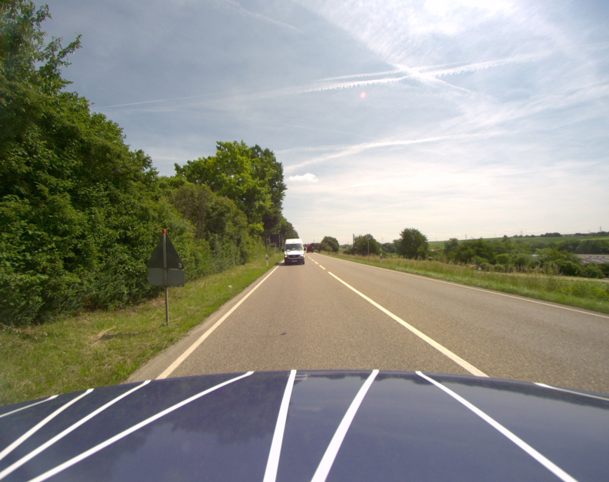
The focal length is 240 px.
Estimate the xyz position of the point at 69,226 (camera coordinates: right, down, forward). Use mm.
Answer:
(-5298, -328, 5217)

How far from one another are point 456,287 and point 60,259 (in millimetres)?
12608

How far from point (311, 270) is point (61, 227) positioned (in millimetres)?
13949

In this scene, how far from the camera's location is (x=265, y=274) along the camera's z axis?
16086 mm

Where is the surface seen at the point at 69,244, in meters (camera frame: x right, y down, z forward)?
(-5.51, 0.07, 5.41)

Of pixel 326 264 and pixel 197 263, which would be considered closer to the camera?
pixel 197 263

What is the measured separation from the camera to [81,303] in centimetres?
569

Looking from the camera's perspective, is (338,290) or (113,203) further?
(338,290)

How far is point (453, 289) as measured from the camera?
31.4 ft

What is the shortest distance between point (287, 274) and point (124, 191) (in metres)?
10.0

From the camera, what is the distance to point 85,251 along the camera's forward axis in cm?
587

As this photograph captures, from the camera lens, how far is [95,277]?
657 cm

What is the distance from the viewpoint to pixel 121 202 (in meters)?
7.35

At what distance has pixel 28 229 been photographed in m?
4.75

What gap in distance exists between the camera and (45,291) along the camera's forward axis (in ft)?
16.2

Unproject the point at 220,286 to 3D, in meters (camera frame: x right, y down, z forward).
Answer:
(-3.94, 2.10, 11.02)

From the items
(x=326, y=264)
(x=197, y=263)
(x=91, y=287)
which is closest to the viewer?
(x=91, y=287)

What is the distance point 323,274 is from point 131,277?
10.1 m

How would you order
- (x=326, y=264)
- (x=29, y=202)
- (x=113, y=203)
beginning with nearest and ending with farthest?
1. (x=29, y=202)
2. (x=113, y=203)
3. (x=326, y=264)

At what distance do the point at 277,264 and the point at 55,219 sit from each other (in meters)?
21.2

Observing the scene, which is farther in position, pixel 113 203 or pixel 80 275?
pixel 113 203

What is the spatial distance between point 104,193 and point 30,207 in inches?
75.8

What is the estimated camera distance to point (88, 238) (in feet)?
20.1
